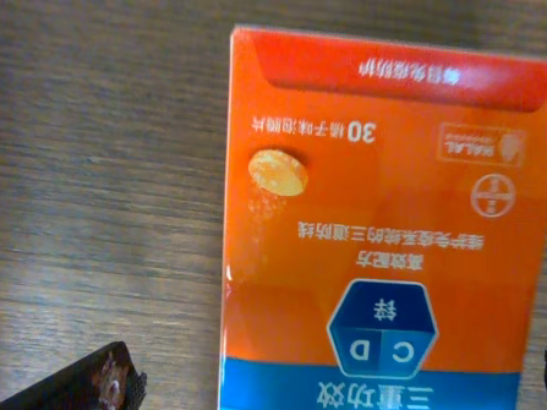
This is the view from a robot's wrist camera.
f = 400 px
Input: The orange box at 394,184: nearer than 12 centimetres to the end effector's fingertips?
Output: Yes
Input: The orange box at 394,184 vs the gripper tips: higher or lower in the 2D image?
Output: Higher
